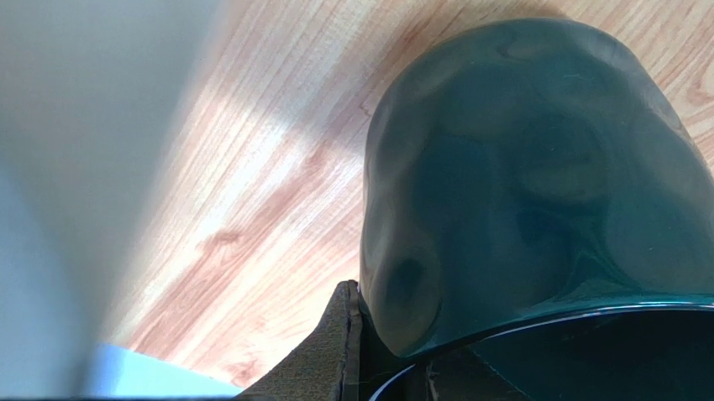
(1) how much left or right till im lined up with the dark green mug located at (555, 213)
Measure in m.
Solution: right 0.031 m
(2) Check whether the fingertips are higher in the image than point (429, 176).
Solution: no
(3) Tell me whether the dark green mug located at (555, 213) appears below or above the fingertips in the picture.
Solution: above
